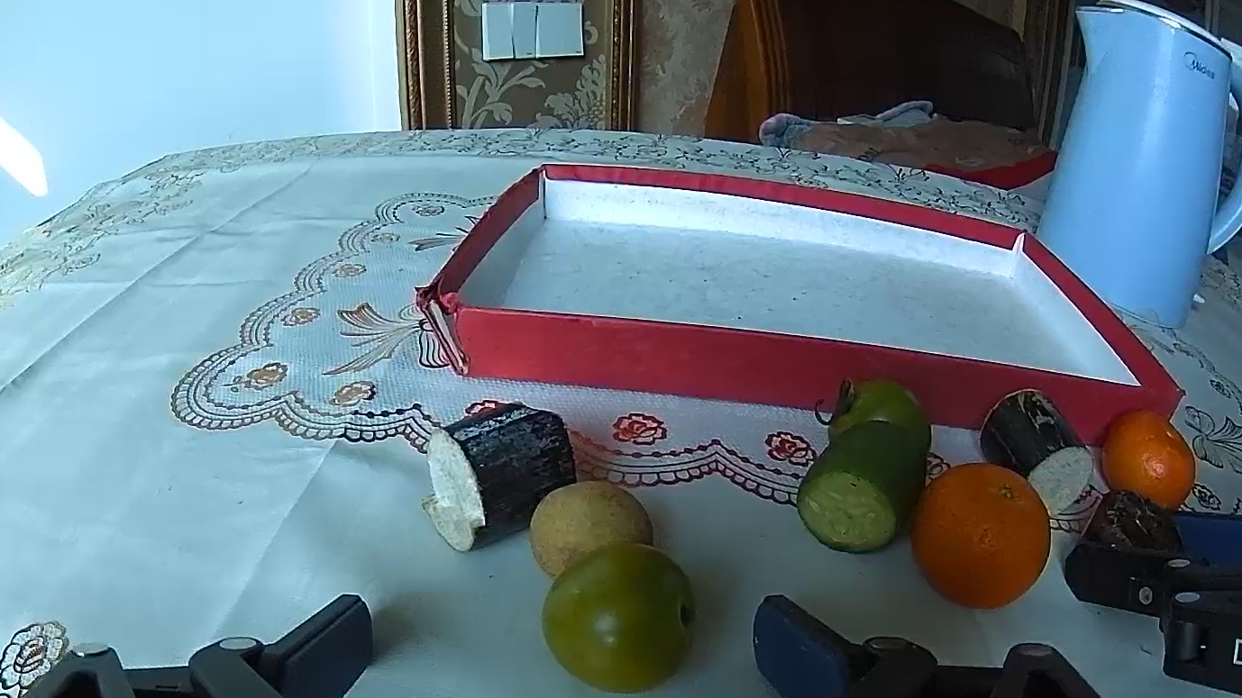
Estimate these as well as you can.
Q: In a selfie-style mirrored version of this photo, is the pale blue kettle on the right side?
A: no
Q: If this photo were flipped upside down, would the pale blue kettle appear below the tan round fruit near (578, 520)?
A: yes
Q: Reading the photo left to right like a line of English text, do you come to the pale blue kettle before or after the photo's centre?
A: after
